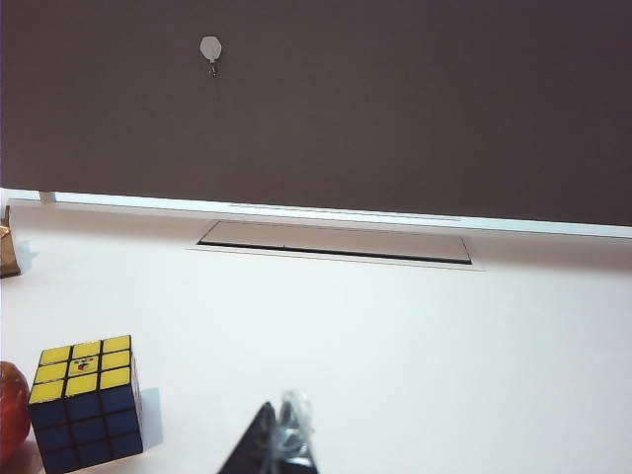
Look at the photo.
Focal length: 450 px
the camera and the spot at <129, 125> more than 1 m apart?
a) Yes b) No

b)

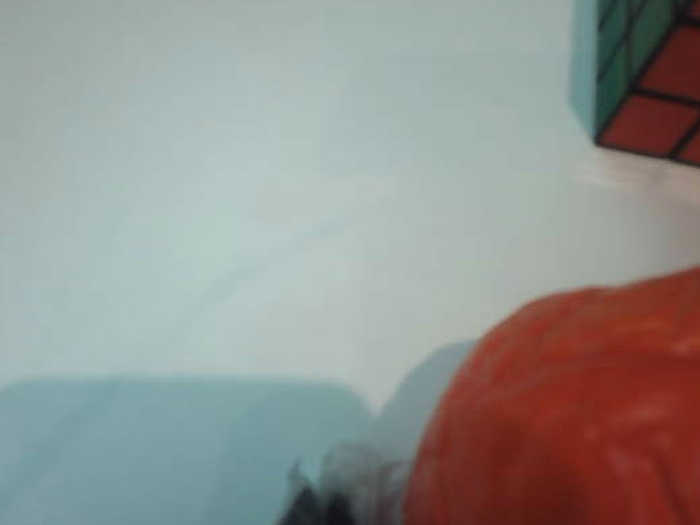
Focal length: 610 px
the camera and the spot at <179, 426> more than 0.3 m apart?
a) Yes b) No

b)

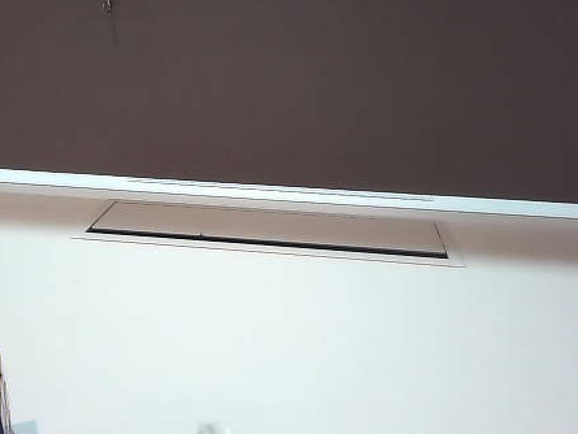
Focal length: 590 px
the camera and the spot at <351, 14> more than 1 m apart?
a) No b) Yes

a)

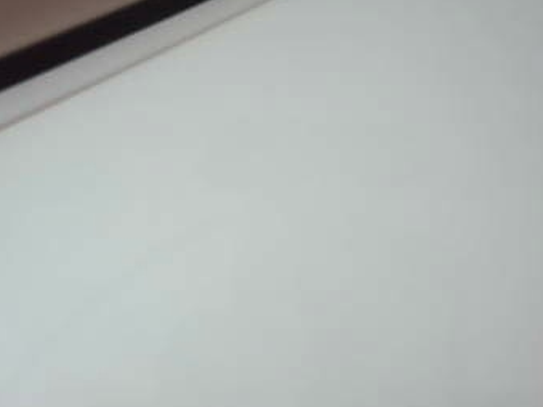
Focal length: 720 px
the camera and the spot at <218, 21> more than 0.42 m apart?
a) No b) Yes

a)

